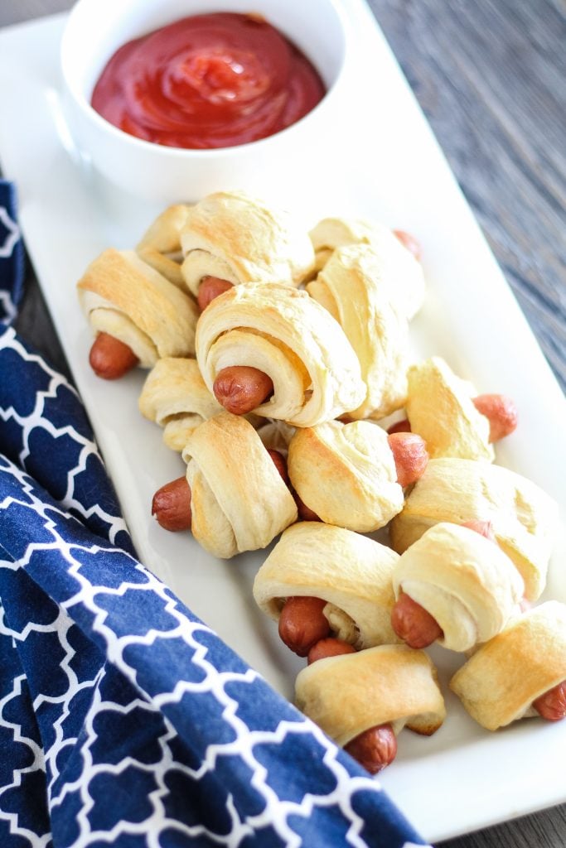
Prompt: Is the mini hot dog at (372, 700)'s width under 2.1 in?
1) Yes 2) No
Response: 1

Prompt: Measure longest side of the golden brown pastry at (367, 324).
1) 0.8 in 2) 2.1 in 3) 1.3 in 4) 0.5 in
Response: 2

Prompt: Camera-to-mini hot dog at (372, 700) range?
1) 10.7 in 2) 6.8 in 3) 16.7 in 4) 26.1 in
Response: 3

